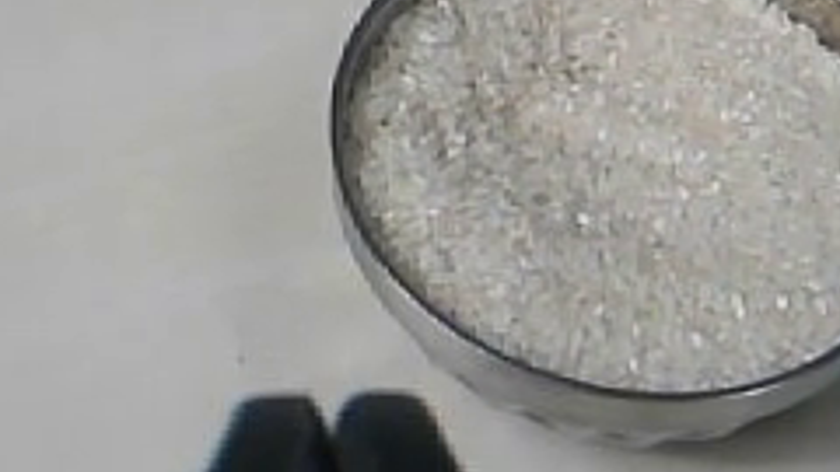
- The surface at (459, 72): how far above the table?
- 5.0 cm
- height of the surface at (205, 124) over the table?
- 0.0 cm
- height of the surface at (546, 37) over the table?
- 4.6 cm
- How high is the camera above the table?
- 38.9 cm
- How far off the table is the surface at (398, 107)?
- 5.5 cm
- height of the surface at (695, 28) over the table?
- 4.8 cm
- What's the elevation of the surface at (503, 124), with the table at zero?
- 4.7 cm
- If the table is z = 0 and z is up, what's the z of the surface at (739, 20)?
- 5.0 cm
